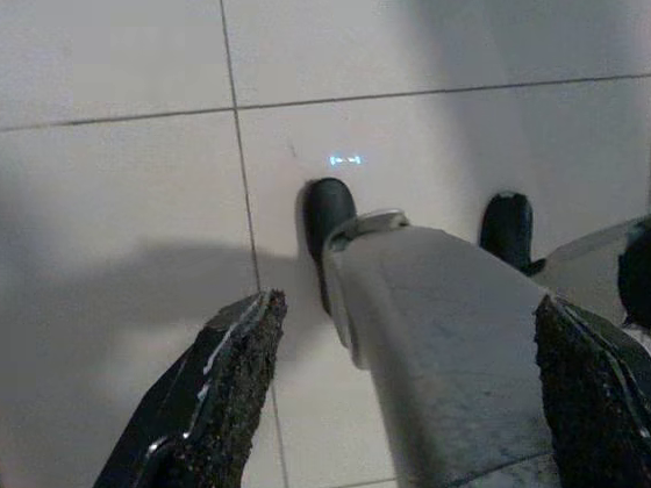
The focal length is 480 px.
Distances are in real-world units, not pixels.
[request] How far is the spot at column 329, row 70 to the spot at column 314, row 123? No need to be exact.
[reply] 7 centimetres.
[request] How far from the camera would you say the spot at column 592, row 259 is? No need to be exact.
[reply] 38 centimetres.
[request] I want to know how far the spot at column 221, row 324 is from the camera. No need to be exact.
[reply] 10 centimetres.
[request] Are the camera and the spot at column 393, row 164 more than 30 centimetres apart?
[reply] Yes.
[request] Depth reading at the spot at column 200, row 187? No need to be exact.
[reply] 58 centimetres.
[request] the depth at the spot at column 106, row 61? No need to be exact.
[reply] 54 centimetres.
